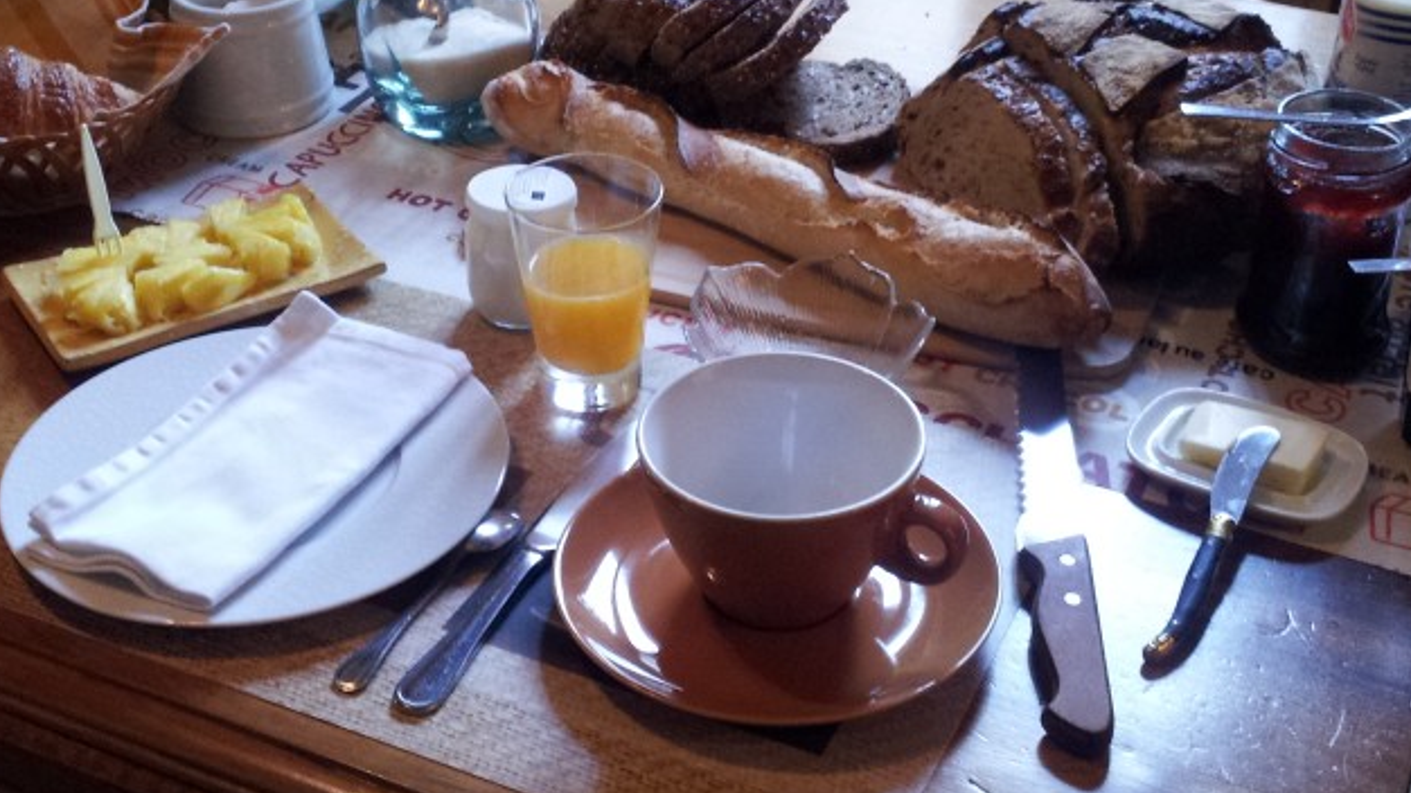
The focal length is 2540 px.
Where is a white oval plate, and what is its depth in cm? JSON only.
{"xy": [325, 553], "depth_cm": 105.1}
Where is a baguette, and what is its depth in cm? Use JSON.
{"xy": [819, 210], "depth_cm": 124.6}
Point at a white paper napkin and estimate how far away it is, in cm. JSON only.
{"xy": [251, 456], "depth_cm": 108.8}
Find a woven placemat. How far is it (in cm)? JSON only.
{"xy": [557, 697], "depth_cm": 99.3}
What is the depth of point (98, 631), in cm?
103.0
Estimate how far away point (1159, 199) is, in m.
1.22
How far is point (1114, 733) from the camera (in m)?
0.97
